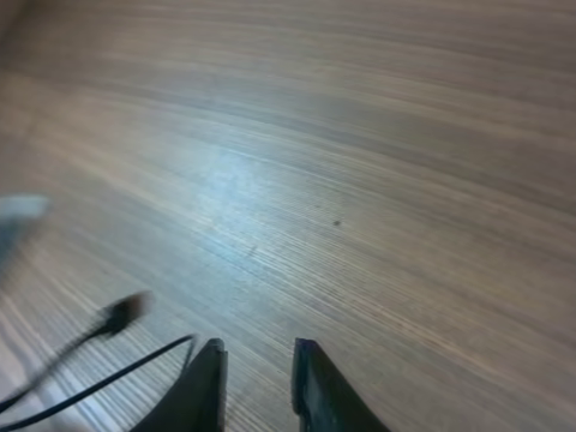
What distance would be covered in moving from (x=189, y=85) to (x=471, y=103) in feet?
1.146

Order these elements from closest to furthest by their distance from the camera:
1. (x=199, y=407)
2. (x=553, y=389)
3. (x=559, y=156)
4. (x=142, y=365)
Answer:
(x=199, y=407) → (x=553, y=389) → (x=559, y=156) → (x=142, y=365)

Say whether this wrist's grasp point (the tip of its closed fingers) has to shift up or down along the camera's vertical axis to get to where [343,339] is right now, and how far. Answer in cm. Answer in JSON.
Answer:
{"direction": "down", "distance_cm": 7.6}

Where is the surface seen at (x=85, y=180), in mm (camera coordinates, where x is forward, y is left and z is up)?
(527, 284, 50)

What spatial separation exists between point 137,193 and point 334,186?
0.254m

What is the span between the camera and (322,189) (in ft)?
1.347

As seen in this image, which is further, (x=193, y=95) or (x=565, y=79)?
(x=193, y=95)

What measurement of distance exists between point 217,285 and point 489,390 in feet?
0.845

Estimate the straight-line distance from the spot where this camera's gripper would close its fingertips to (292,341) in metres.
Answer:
0.284

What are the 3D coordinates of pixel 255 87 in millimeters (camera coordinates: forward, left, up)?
(487, 42, 162)

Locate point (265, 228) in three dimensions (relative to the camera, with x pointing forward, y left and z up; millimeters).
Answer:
(415, 24, -13)

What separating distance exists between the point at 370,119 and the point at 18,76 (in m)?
0.655

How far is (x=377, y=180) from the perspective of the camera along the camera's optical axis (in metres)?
0.395

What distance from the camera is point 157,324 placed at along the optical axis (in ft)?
1.362

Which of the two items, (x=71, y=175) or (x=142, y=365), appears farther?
(x=71, y=175)

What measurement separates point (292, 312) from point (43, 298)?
0.332 metres

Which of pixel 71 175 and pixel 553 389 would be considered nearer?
pixel 553 389

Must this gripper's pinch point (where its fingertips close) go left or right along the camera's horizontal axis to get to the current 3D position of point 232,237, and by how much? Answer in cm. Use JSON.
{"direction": "left", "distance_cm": 5.5}

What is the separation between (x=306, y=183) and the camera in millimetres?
418

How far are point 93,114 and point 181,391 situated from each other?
60.7 centimetres

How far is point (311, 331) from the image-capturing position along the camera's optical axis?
14.30 inches

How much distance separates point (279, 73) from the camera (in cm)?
48.3

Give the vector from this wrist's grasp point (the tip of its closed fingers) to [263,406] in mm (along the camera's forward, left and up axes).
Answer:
(259, 17, -139)

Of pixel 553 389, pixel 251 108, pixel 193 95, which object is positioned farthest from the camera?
pixel 193 95

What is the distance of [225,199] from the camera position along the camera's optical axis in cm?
44.3

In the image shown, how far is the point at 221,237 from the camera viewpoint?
0.428m

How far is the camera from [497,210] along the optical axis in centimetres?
35.2
